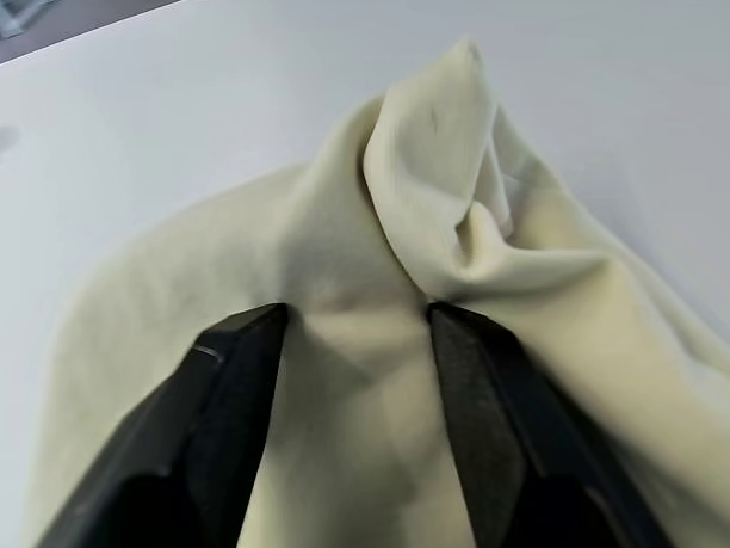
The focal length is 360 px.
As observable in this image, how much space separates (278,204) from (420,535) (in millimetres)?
90

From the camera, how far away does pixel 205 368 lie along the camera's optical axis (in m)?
0.063

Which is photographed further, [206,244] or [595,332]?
[206,244]

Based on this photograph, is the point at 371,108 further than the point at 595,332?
Yes

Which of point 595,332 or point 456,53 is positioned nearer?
point 595,332

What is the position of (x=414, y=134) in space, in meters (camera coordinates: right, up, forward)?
(0.013, 0.036, 0.095)

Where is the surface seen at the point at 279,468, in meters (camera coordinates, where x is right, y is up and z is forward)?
(-0.021, -0.047, 0.086)

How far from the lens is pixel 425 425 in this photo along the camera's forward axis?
8.9 centimetres

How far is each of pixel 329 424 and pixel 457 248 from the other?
5.5cm

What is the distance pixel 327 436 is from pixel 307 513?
0.056ft

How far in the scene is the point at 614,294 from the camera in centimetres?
7.6

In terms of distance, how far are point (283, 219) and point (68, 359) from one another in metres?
0.075

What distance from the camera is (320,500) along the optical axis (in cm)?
8.3

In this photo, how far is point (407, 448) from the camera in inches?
3.43

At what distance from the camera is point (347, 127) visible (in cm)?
10.0

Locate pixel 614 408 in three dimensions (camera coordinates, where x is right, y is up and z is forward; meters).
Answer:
(0.047, -0.025, 0.068)

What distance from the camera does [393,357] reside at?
9.3 cm

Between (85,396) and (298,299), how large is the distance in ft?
0.221

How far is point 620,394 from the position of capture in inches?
2.68

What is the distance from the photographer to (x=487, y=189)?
3.94 inches

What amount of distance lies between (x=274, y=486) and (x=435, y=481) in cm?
3.8
